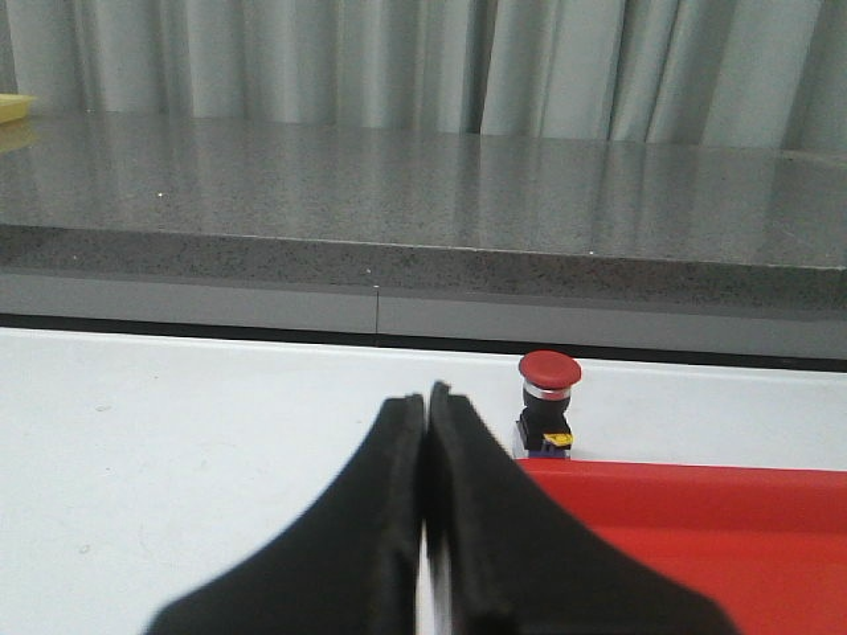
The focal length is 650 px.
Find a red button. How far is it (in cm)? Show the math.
Position in the image: (548, 369)
Edge pixels: (520, 370), (580, 370)
Apparent span = 580 - 520 = 60 px
True span ≈ 3.7 cm
Depth = focal length · true span / apparent span = 650 · 3.7 / 60 = 40.1 cm
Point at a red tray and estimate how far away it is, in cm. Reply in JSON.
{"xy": [755, 539], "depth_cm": 37.5}
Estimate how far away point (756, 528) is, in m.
0.379
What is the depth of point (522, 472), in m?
0.089
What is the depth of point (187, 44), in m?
1.048
